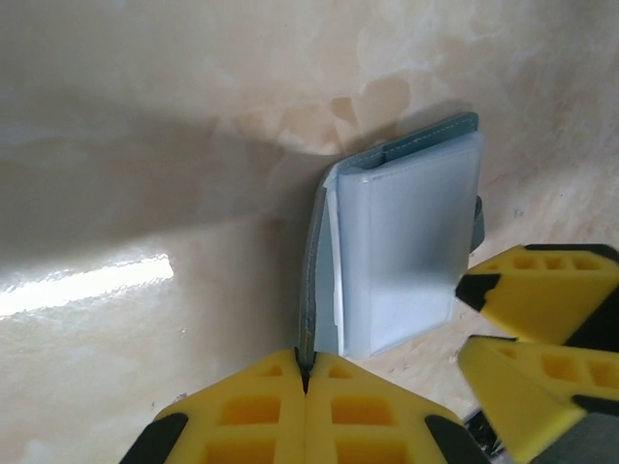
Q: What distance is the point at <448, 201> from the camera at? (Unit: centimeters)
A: It's roughly 15.9 cm from the lens.
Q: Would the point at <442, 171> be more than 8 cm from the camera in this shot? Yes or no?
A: Yes
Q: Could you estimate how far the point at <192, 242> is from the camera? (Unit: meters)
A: Maybe 0.119 m.
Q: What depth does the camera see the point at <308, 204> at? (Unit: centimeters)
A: It's roughly 14.1 cm from the lens.
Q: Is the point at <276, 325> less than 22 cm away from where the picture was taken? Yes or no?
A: Yes
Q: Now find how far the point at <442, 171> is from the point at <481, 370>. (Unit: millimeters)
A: roughly 76 mm
